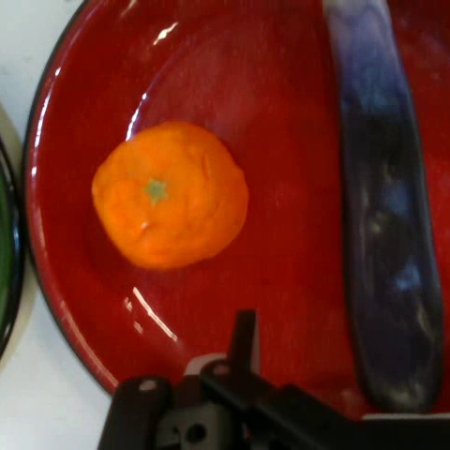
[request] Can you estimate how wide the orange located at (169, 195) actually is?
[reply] 0.063 meters
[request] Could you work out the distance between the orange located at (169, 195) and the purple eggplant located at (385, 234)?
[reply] 0.089 meters
